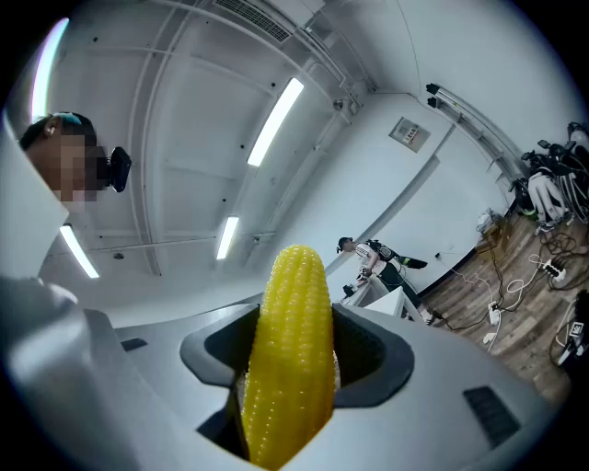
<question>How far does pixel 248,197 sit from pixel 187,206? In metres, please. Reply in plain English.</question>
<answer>It comes to 1.20 m.</answer>
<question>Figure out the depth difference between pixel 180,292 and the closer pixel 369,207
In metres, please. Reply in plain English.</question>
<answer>Close to 0.66 m.</answer>
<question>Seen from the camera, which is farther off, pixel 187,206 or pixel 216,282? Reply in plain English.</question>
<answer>Pixel 216,282 is more distant.</answer>
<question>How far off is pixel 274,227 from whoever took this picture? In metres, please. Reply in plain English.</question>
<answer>That's 3.61 m.</answer>
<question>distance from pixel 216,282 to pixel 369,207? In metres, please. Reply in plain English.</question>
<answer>My estimate is 4.15 m.</answer>
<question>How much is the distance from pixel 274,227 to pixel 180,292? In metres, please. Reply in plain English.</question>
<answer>About 3.01 m.</answer>
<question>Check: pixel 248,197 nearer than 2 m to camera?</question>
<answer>No</answer>
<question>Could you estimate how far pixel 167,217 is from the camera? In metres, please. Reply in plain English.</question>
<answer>2.03 m from the camera.</answer>
